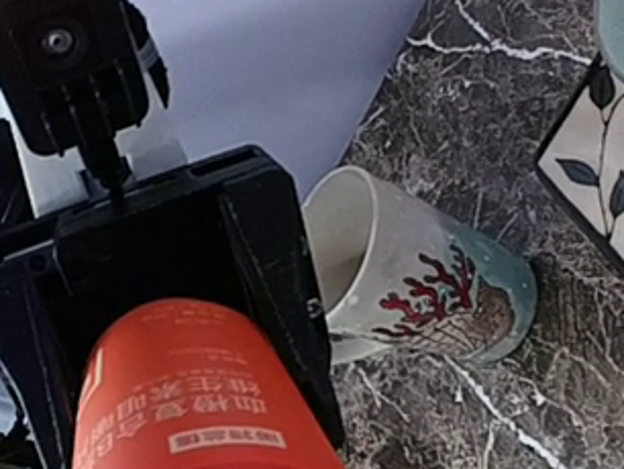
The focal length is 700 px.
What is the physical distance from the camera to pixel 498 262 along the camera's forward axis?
15.95 inches

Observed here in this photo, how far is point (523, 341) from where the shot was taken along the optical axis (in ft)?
1.381

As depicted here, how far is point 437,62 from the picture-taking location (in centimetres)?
59.9

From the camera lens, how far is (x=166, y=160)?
0.217m

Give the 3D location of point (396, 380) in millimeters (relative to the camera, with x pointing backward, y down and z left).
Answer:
(-517, 109, -65)

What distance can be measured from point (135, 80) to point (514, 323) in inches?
12.08

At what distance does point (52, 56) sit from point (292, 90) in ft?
1.816

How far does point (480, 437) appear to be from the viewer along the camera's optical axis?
1.392 feet

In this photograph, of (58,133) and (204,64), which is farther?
(204,64)

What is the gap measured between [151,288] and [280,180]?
0.050 metres

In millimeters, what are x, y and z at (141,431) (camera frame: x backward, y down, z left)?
(-106, 31, 27)

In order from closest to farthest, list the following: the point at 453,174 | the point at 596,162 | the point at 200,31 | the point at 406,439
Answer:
the point at 596,162
the point at 406,439
the point at 453,174
the point at 200,31

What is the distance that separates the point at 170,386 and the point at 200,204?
86 mm

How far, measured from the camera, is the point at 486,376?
43.9 cm

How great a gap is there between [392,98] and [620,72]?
339 millimetres

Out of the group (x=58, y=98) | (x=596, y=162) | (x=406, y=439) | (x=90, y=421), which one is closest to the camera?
(x=90, y=421)

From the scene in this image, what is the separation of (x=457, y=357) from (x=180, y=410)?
0.339m

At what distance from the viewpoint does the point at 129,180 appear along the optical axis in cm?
21.4

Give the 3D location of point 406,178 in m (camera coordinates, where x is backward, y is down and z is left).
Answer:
(-0.590, -0.048, -0.081)

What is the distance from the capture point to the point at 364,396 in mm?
547

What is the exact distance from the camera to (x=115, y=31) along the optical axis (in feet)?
0.526

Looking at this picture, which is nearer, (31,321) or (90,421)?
(90,421)

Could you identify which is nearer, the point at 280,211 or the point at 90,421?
the point at 90,421
